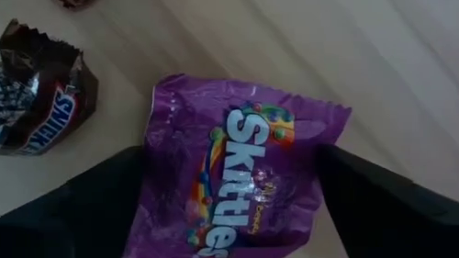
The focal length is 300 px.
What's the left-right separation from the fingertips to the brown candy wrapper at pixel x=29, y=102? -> 2.1 inches left or so.
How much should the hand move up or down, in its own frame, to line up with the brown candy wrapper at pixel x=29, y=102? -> The brown candy wrapper at pixel x=29, y=102 is 1.2 inches up.
